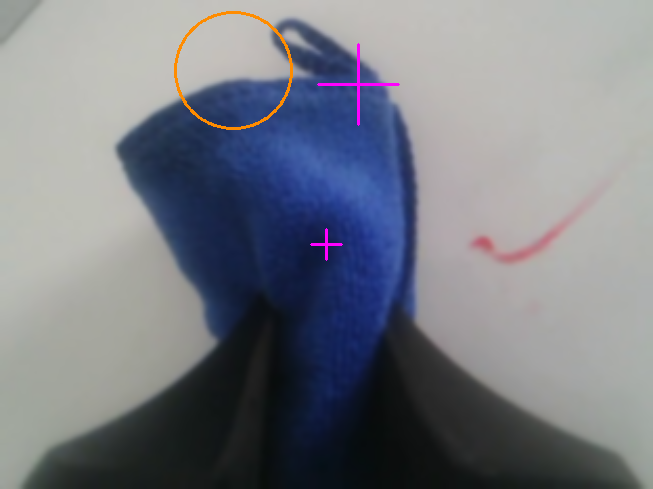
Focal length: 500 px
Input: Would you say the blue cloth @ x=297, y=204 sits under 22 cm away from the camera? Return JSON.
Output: {"result": true}
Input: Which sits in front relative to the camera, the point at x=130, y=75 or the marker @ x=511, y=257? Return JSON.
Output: {"result": "marker @ x=511, y=257"}
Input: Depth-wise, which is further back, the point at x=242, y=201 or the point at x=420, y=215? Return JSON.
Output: {"result": "point at x=420, y=215"}
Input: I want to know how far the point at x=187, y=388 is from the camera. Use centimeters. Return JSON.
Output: {"result_cm": 7.4}
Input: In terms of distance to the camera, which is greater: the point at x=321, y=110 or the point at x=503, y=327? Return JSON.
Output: {"result": "point at x=503, y=327"}
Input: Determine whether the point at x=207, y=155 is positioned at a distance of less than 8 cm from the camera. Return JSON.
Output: {"result": false}
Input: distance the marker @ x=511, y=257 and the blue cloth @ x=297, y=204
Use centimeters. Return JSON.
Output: {"result_cm": 7.1}
